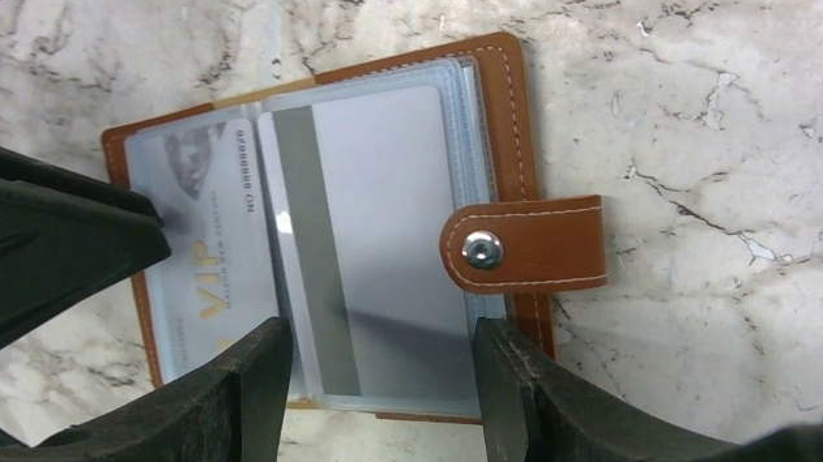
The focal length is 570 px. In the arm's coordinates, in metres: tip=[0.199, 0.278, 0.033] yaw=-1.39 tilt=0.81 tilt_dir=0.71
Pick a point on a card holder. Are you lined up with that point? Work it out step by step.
Card holder: pixel (542, 231)
Where the gripper would land if lowered vertically: (410, 315)
Offset right in the picture ≈ 0.039 m
Offset up in the picture ≈ 0.028 m
Picture right, in the arm's axes = (cos(yaw), sin(yaw)) = (cos(-1.39), sin(-1.39)) = (0.180, -0.984)
Picture up, in the arm's axes = (-sin(yaw), cos(yaw)) = (0.984, 0.180)
Move = offset right * picture right + offset up * picture up = 0.039 * (0.180, -0.984) + 0.028 * (0.984, 0.180) = (0.035, -0.033) m
Target = tip + move = (0.199, 0.278) + (0.035, -0.033) = (0.234, 0.245) m
Distance to move = sqrt(0.035^2 + (-0.033)^2) = 0.048 m
Lined up (within 0.02 m)? 0.048 >= 0.02, so no
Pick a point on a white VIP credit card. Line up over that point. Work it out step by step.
White VIP credit card: pixel (192, 159)
Where the gripper would land if lowered vertically: (410, 315)
Offset right in the picture ≈ -0.081 m
Offset up in the picture ≈ 0.043 m
Picture right, in the arm's axes = (cos(yaw), sin(yaw)) = (cos(-1.39), sin(-1.39)) = (0.180, -0.984)
Picture up, in the arm's axes = (-sin(yaw), cos(yaw)) = (0.984, 0.180)
Move = offset right * picture right + offset up * picture up = -0.081 * (0.180, -0.984) + 0.043 * (0.984, 0.180) = (0.028, 0.087) m
Target = tip + move = (0.199, 0.278) + (0.028, 0.087) = (0.227, 0.365) m
Distance to move = sqrt(0.028^2 + 0.087^2) = 0.091 m
Already lined up (within 0.02 m)? 0.091 >= 0.02, so no
